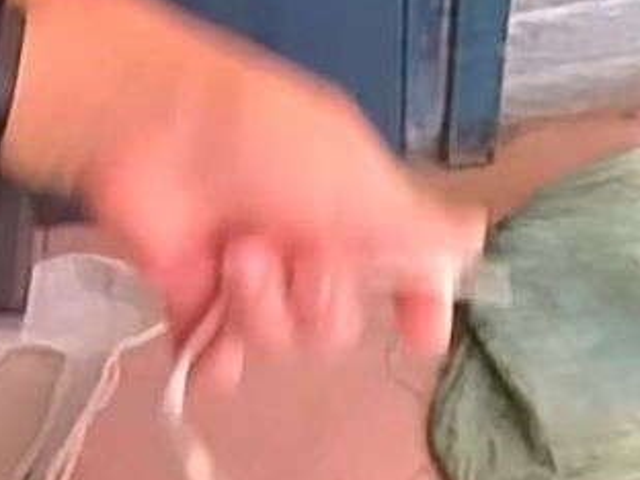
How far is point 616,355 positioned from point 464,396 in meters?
0.107

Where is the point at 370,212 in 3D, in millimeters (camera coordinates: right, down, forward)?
(15, -8, 409)

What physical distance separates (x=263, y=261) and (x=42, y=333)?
1.250ft

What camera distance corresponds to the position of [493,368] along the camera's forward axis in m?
0.956

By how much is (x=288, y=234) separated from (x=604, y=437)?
0.590 metres

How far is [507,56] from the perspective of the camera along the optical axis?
3.345 ft

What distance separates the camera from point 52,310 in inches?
29.59

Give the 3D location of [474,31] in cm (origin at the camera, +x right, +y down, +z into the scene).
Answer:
(10.8, -14.6, 97.5)

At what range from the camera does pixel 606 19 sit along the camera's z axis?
101.7cm

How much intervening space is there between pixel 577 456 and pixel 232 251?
1.903ft

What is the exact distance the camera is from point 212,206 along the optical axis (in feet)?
1.299

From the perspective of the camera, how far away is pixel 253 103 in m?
0.390

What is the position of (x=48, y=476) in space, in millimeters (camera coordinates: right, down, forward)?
(-135, 118, 683)

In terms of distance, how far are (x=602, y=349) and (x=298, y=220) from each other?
60.2 cm

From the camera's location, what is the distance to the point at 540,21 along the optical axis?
39.76 inches

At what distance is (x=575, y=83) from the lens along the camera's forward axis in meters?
1.074

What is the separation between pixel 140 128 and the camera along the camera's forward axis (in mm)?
381
